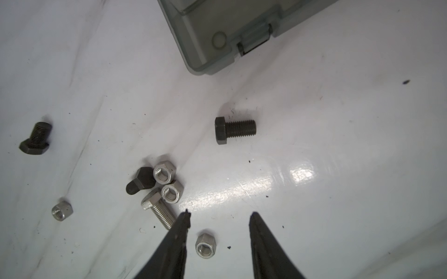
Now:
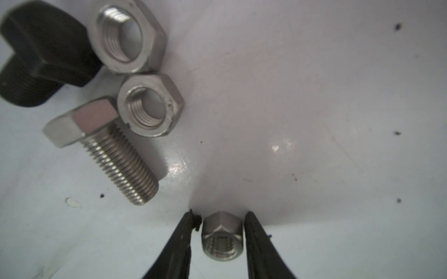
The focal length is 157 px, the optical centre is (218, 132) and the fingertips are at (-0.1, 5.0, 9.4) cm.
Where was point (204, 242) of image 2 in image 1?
[196, 247]
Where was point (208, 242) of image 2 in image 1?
[199, 248]
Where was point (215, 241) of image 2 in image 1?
[203, 249]
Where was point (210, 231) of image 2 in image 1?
[199, 242]
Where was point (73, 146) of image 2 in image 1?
[148, 209]
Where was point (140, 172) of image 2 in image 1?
[169, 216]
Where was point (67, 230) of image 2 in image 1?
[138, 244]
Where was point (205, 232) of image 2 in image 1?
[197, 243]
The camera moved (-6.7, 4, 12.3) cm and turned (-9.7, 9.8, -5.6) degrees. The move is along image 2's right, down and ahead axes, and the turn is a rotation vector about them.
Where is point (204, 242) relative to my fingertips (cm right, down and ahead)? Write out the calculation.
In image 1: (196, 247)
Lens distortion: small
Without the rotation = (196, 247) rotated by (9.7, -9.8, 5.6) degrees = (162, 210)
Parallax in x = 162 − 204 = -42 px
Pixels from centre = 162 − 218 = -56 px
Depth = (focal length × move right − pixels from centre × move ahead) ÷ parallax = (157 × (-6.7) − (-56) × 12.3) ÷ (-42) = (-1051.9 − (-688.8)) ÷ (-42) = -363.1 ÷ (-42) = 8.6 cm
Right of the camera ≈ -0.7 cm
Down from the camera ≈ 5.7 cm
Offset = (right, down, depth) − fingertips = (-0.7, 5.7, 8.6) − (-0.1, 5.0, 9.4) = (-0.6, 0.7, -0.8) cm
Is that point where the fingertips would close? yes
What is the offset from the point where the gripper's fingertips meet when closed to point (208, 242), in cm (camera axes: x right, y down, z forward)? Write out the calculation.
In image 1: (199, 248)
Lens distortion: small
Without the rotation = (199, 248) rotated by (9.7, -9.8, 5.6) degrees = (165, 211)
Parallax in x = 165 − 208 = -43 px
Pixels from centre = 165 − 218 = -53 px
Depth = (focal length × move right − pixels from centre × move ahead) ÷ parallax = (157 × (-6.7) − (-53) × 12.3) ÷ (-43) = (-1051.9 − (-651.9)) ÷ (-43) = -400 ÷ (-43) = 9.3 cm
Right of the camera ≈ -0.5 cm
Down from the camera ≈ 6.1 cm
Offset = (right, down, depth) − fingertips = (-0.5, 6.1, 9.3) − (-0.1, 5.0, 9.4) = (-0.4, 1.1, -0.1) cm
Is that point where the fingertips would close? yes
